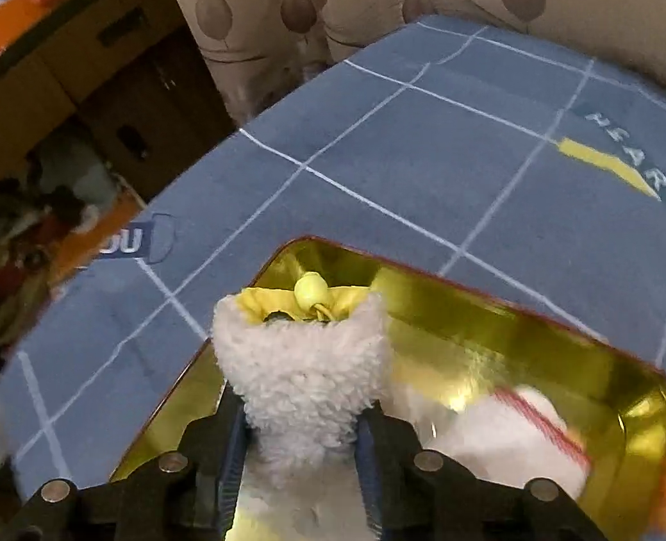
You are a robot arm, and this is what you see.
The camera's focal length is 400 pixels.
In this photo, of point 345,294 and point 504,521, the more distant one is point 345,294.
The camera depth at point 389,215 is twenty-two centimetres.
The segment joining point 50,160 and point 638,298 has a length of one hundred one centimetres.
From where the picture was taken, point 50,160 is about seventy-one centimetres away.
Relative to the camera, point 438,355 sits at a depth of seventeen centimetres.
For point 381,166 versus point 638,298, the deeper object is point 381,166.
The estimated distance from point 389,215 to point 345,294 is eleven centimetres.
